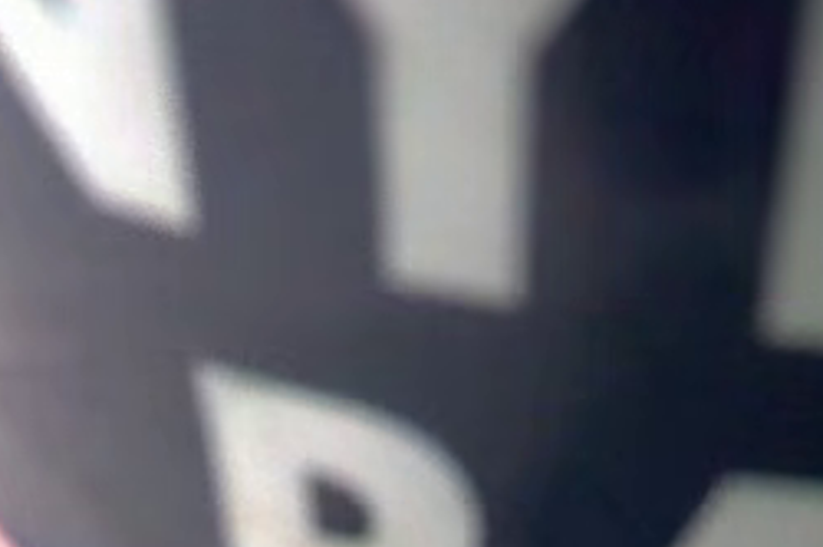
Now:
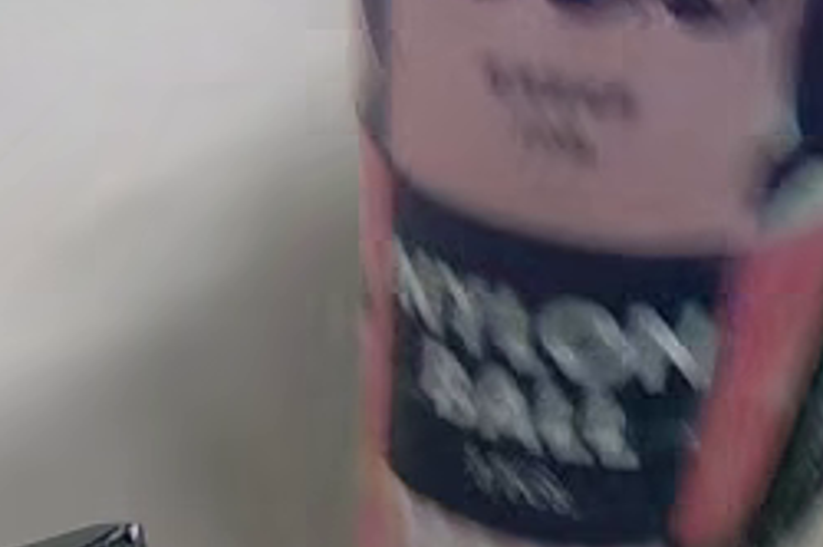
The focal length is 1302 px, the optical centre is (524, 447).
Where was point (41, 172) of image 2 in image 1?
out of view
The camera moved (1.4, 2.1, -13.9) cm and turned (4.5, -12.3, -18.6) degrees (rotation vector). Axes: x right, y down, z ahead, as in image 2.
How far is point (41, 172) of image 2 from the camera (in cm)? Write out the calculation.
In image 1: out of view, so can't triangulate
Estimated depth: about 29.1 cm
